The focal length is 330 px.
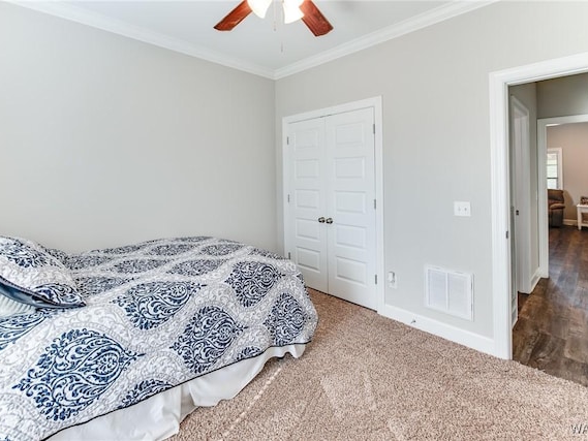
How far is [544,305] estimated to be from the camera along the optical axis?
3352 millimetres

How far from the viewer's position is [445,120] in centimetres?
259

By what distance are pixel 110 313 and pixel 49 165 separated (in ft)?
5.09

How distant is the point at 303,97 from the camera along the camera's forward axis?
12.0 ft

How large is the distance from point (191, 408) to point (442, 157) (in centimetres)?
249

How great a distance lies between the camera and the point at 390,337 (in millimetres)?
2684

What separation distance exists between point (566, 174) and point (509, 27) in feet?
26.3

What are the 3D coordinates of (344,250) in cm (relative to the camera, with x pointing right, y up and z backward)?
(53, -31, -342)

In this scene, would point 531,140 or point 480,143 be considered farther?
point 531,140

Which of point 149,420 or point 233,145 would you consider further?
point 233,145

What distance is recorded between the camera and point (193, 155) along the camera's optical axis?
322 cm

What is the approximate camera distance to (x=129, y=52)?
2765 mm

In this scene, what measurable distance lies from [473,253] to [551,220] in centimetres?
719

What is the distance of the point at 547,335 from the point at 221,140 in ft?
11.3

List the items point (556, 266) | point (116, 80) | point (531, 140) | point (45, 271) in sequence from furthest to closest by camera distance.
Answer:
1. point (556, 266)
2. point (531, 140)
3. point (116, 80)
4. point (45, 271)

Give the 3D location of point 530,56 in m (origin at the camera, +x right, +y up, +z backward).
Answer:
(1.55, 1.08, -2.17)

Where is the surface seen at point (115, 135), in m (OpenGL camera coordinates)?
(-1.51, 0.71, -2.71)

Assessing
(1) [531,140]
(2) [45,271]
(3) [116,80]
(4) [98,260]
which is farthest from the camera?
(1) [531,140]

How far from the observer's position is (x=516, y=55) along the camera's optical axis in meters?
2.23

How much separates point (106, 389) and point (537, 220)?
4777mm

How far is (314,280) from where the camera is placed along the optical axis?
3781 millimetres

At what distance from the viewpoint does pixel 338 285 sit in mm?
3529
